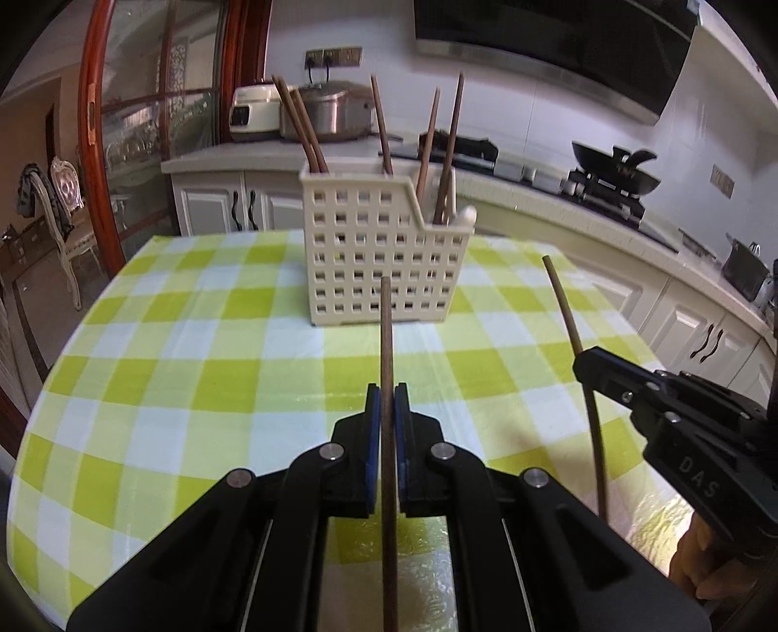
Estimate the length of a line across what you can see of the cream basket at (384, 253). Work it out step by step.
Physical size ≈ 14.1 cm
Opposite edges: (304, 247), (469, 241)
Apparent size = √((469 - 304)² + (247 - 241)²) = 165 px
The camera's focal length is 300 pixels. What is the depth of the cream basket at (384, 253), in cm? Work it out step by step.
Distance from the camera = focal length × physical size / apparent size = 300 × 14.1 / 165 = 25.6 cm
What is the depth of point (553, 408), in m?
0.237
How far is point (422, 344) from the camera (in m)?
0.286
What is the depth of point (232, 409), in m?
0.205
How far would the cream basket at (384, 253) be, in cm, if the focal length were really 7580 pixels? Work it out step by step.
Distance from the camera = focal length × physical size / apparent size = 7580 × 14.1 / 165 = 647.7 cm
